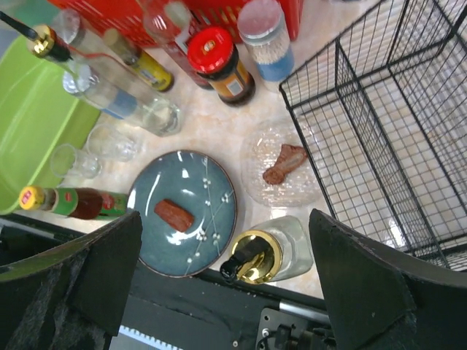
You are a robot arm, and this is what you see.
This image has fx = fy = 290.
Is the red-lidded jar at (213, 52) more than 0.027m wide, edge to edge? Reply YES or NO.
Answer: YES
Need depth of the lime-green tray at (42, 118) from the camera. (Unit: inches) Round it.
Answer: That's 26in.
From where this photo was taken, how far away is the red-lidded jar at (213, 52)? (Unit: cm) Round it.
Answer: 38cm from the camera.
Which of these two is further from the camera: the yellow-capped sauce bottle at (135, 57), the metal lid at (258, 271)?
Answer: Probably the yellow-capped sauce bottle.
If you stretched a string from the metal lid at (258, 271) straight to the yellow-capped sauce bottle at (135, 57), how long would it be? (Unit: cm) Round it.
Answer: Best guess: 41cm.
